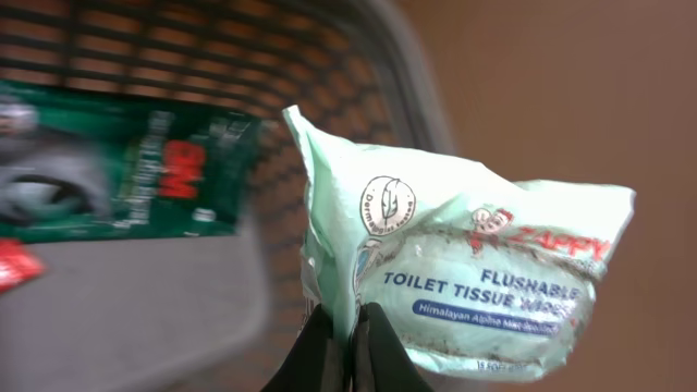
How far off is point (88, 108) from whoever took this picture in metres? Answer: 0.254 meters
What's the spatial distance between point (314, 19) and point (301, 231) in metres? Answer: 0.202 meters
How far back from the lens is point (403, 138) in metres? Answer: 0.290 meters
